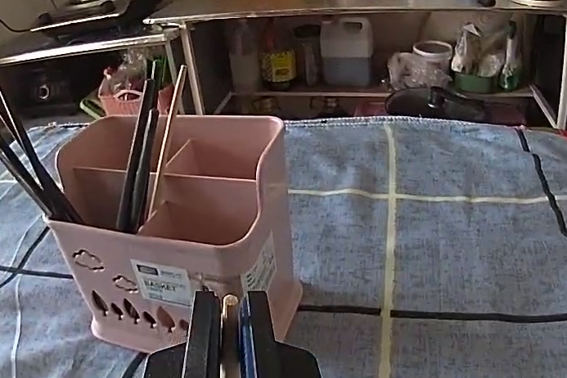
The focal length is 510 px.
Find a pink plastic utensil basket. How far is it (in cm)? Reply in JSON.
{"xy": [216, 228], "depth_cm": 31.7}
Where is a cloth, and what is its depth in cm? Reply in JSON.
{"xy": [452, 310], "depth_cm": 32.7}
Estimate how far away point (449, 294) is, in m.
0.34
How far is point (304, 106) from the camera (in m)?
1.69
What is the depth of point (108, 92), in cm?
145.4
